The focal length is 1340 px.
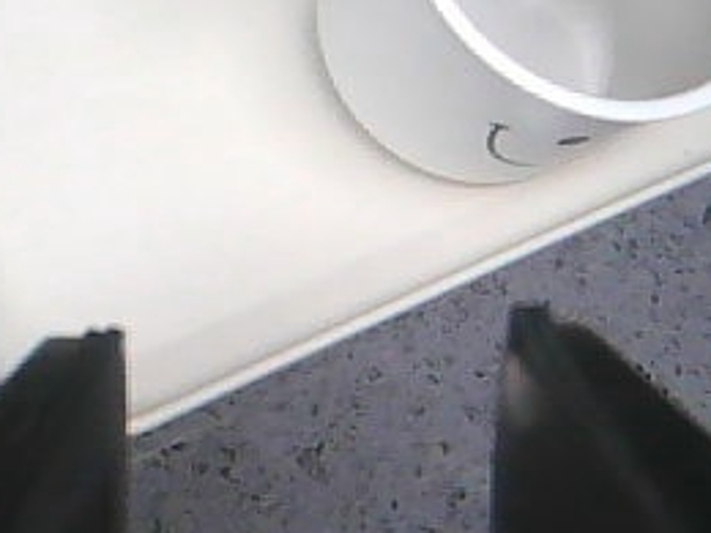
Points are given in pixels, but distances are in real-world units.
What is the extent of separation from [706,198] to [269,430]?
0.14m

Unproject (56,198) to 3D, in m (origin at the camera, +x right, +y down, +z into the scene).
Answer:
(-0.075, -0.017, 0.335)

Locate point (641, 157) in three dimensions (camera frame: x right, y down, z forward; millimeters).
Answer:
(78, -30, 369)

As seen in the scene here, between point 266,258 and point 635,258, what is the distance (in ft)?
0.32

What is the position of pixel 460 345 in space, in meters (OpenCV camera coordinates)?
(0.026, 0.019, 0.341)

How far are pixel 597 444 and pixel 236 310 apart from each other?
238mm

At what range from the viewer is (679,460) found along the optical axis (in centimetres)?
9.5

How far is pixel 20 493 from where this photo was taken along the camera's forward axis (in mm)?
89

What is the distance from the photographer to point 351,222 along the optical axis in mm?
346

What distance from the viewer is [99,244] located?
0.33 metres

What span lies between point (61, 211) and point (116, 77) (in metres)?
0.04

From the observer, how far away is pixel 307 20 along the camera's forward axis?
0.37 meters

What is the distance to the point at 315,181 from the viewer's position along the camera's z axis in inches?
13.75

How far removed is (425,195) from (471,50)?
0.281 ft

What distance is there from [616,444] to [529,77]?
18.6 cm

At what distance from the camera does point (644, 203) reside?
1.202 feet

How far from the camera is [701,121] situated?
0.38 metres

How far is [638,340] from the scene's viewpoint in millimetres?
350
